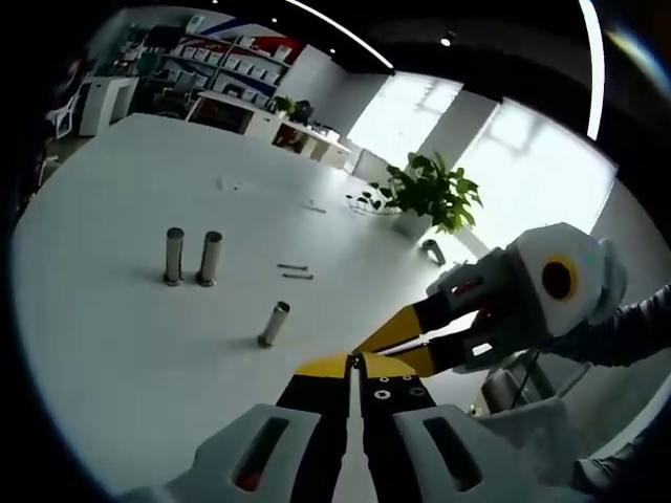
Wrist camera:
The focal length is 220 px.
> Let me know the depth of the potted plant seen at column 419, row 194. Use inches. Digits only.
30.6
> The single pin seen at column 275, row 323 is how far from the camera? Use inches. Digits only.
7.6
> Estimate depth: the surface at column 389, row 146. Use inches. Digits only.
133.2
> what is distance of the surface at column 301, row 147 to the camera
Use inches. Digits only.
131.8
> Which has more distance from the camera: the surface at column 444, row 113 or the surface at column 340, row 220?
surface at column 444, row 113
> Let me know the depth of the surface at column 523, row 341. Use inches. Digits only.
4.5
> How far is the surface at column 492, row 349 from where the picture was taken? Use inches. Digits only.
4.6
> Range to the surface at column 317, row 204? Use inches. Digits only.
23.7
